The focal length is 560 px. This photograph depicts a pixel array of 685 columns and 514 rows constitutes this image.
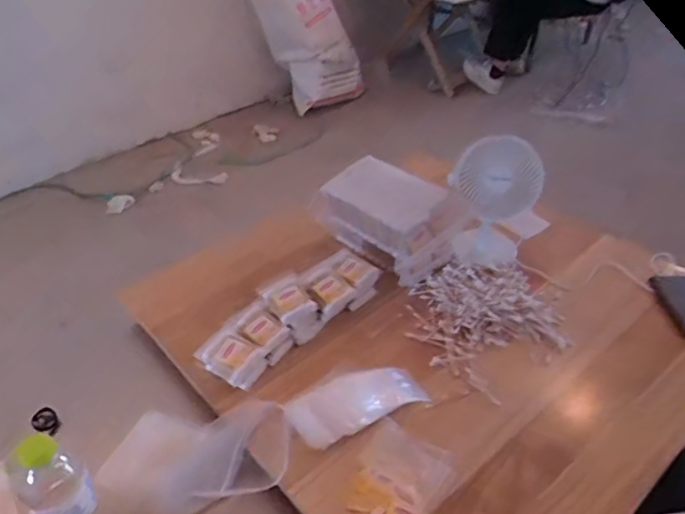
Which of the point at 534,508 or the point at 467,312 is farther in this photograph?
the point at 467,312

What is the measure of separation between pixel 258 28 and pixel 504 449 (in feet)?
7.645

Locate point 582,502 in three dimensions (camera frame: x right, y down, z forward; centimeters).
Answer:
(29.5, 30.2, 70.1)

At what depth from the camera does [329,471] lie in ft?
2.239

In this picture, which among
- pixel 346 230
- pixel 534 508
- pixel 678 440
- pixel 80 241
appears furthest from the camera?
pixel 80 241

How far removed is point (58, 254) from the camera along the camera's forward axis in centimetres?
216.8

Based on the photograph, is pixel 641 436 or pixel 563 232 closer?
pixel 641 436

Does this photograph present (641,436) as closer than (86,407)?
Yes

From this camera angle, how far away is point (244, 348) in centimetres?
80.3

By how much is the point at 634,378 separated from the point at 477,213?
1.126 feet

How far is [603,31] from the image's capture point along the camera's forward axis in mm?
2293

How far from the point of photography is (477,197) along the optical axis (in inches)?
37.07

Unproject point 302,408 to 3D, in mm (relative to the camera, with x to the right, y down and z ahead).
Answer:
(-54, 201, 747)

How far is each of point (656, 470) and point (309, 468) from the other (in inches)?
17.46

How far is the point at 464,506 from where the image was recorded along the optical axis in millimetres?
681

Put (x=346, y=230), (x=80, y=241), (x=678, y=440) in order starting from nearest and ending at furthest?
(x=678, y=440), (x=346, y=230), (x=80, y=241)

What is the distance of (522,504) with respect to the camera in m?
0.694

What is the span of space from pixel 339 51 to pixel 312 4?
0.762 feet

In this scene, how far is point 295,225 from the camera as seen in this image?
109.5 cm

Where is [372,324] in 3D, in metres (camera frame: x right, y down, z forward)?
(0.048, 0.108, 0.905)

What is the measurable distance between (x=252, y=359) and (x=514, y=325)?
398 mm

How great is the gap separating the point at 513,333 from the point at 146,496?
56.0cm

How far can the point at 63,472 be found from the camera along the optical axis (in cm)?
56.2
